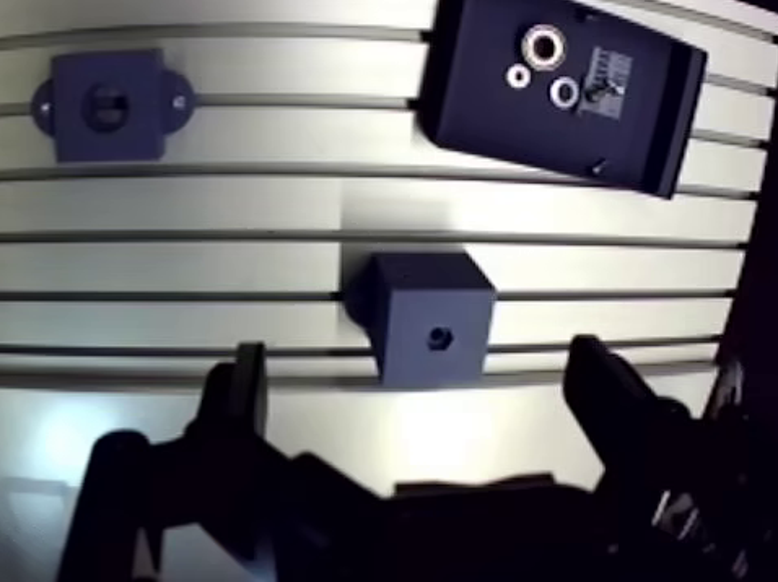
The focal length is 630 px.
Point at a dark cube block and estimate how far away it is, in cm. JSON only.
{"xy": [425, 316], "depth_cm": 41.7}
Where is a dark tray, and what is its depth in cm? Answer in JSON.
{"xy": [648, 124], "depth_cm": 43.5}
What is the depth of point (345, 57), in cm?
41.2
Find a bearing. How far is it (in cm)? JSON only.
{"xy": [544, 46], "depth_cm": 40.7}
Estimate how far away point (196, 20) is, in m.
0.395
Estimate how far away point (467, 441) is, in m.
0.541
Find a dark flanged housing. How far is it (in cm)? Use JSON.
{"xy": [103, 106], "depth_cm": 40.0}
